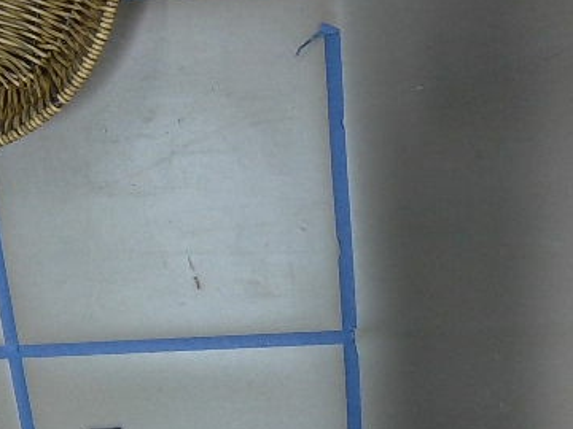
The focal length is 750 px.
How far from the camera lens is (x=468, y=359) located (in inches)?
19.79

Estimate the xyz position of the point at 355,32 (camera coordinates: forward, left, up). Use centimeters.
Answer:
(45.2, -4.2, 11.1)

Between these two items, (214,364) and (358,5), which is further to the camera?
(214,364)

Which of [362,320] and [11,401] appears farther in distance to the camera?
[11,401]

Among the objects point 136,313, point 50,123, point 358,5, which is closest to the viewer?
point 358,5

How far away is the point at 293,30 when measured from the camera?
1.492 ft

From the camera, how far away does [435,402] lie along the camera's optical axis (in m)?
0.513

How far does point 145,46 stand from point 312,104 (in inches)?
4.35

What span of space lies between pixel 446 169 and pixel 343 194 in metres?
0.067

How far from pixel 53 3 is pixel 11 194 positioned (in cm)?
13.0

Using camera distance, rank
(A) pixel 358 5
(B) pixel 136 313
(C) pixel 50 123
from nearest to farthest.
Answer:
1. (A) pixel 358 5
2. (C) pixel 50 123
3. (B) pixel 136 313

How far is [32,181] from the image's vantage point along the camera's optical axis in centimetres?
49.3

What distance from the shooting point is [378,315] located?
1.638ft

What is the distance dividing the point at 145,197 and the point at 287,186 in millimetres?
94

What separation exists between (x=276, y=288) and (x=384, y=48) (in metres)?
0.172

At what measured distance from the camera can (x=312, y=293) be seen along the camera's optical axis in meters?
0.499

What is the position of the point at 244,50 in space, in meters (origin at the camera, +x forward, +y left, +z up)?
(0.460, 0.026, 0.102)

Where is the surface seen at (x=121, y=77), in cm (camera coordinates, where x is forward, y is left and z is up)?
(47.0, 10.4, 8.7)

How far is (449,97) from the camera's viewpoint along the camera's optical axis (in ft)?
1.502

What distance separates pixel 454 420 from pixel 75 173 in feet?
1.008

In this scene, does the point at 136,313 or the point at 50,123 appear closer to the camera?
the point at 50,123

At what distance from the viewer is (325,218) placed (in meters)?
0.485

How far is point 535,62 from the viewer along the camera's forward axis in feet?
1.471
